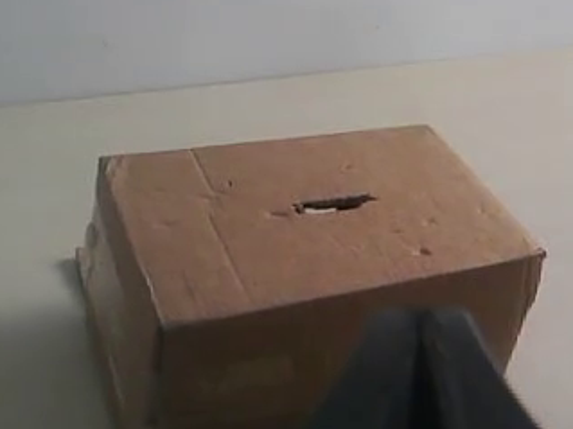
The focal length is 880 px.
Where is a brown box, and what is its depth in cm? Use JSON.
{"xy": [238, 262], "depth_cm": 39.3}
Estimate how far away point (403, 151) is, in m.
0.50
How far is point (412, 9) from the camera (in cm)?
82.5
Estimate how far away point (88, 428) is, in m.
0.43
